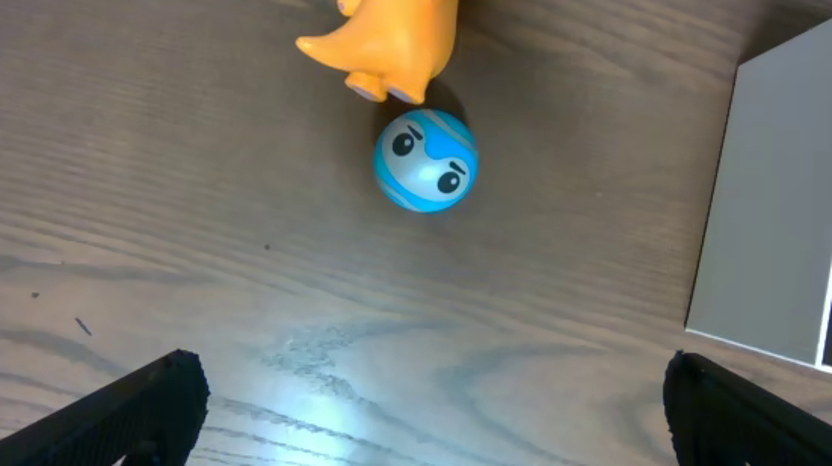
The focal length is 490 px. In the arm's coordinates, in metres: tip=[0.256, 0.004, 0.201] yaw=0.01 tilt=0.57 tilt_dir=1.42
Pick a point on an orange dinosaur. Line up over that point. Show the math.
Orange dinosaur: pixel (390, 45)
Spot straight below the gripper: (394, 294)
Offset right in the image ≈ -0.006 m
Offset up in the image ≈ 0.134 m
Image right, in the arm's axes = (cos(yaw), sin(yaw)) = (cos(0.01), sin(0.01)) = (1.000, 0.010)
Image up, in the arm's axes = (-sin(yaw), cos(yaw)) = (-0.010, 1.000)
Move = offset right × image right + offset up × image up = -0.006 × (1.000, 0.010) + 0.134 × (-0.010, 1.000) = (-0.007, 0.134) m
Goal = tip + move = (0.256, 0.004) + (-0.007, 0.134) = (0.249, 0.138) m
Distance to move = √((-0.007)² + 0.134²) = 0.134 m
Lined up already (within 0.02 m)? 0.134 ≥ 0.02, so no
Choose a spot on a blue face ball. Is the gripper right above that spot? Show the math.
Blue face ball: pixel (428, 157)
Spot straight below the gripper: (394, 294)
Offset right in the image ≈ 0.014 m
Offset up in the image ≈ 0.075 m
Image right, in the arm's axes = (cos(yaw), sin(yaw)) = (cos(0.01), sin(0.01)) = (1.000, 0.010)
Image up, in the arm's axes = (-sin(yaw), cos(yaw)) = (-0.010, 1.000)
Move = offset right × image right + offset up × image up = 0.014 × (1.000, 0.010) + 0.075 × (-0.010, 1.000) = (0.013, 0.075) m
Goal = tip + move = (0.256, 0.004) + (0.013, 0.075) = (0.269, 0.079) m
Distance to move = √(0.013² + 0.075²) = 0.076 m
Lined up (within 0.02 m)? 0.076 ≥ 0.02, so no
